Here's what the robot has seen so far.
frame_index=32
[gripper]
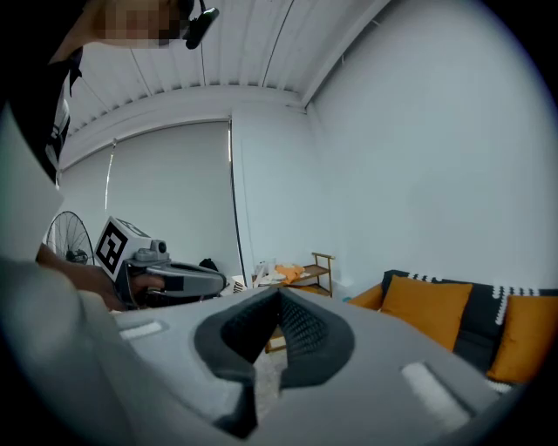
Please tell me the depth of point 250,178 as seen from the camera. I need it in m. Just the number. 1.30
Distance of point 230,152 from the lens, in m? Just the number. 1.33
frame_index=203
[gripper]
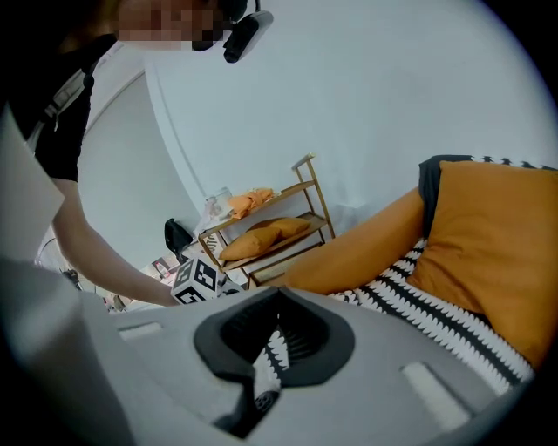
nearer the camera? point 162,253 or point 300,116 point 300,116
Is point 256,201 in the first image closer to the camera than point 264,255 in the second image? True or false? False.
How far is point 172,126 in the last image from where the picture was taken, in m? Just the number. 0.67
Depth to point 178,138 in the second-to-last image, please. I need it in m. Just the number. 1.22
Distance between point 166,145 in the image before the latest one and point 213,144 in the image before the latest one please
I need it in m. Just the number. 0.61
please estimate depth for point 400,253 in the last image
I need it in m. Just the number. 0.36
